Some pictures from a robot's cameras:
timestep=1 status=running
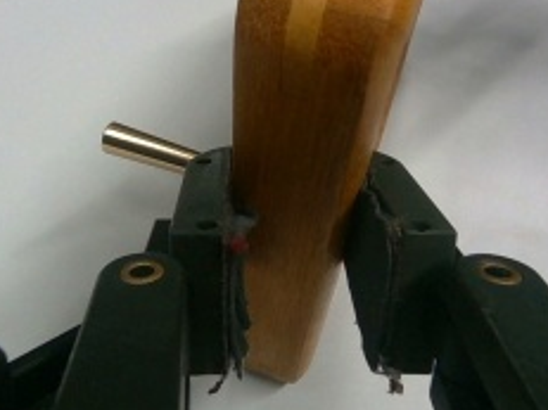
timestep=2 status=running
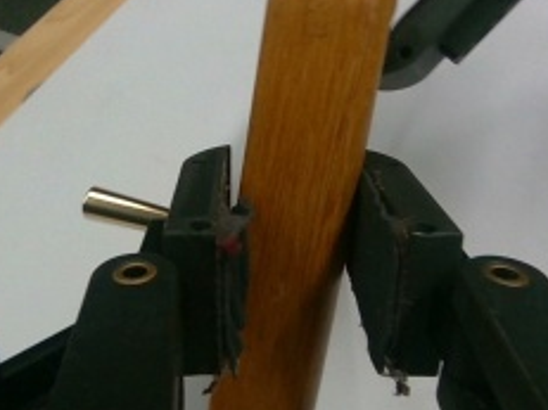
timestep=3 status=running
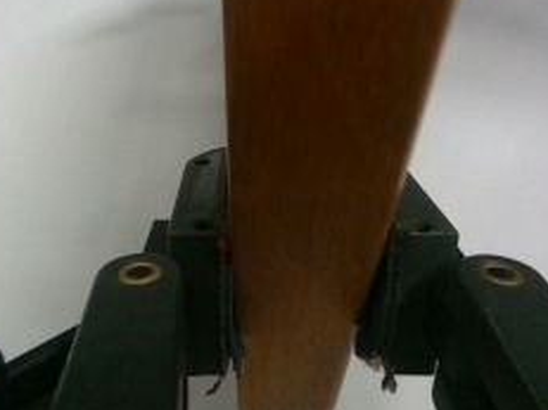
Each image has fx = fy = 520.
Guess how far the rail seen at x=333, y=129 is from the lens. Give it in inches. 2.4
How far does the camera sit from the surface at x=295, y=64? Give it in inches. 2.1
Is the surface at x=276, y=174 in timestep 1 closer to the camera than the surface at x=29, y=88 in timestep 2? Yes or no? yes
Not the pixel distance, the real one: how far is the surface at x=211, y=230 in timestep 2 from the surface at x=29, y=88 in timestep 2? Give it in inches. 15.5
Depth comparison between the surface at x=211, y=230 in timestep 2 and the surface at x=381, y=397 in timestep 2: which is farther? surface at x=381, y=397 in timestep 2
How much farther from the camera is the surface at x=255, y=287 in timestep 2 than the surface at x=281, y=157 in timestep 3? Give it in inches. 1.2
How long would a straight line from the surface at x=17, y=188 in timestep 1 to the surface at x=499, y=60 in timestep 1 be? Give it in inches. 9.4
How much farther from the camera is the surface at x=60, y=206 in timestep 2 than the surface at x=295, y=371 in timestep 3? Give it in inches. 8.3
